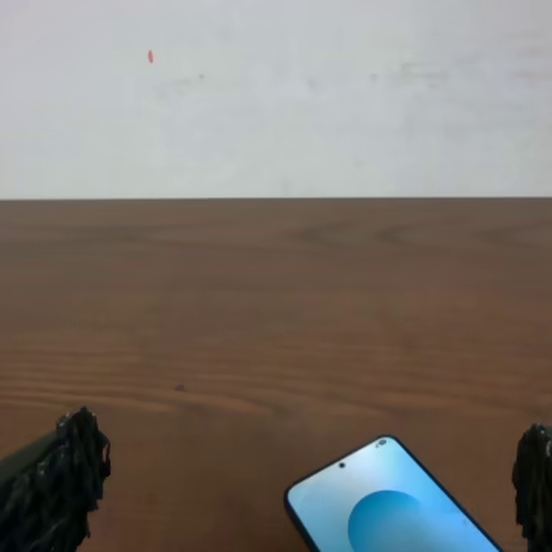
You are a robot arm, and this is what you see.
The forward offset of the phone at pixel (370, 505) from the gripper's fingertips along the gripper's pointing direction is 4.1in.
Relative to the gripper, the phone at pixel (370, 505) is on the right.
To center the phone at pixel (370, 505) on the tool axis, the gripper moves 1.2in to the right and 5.7in down.
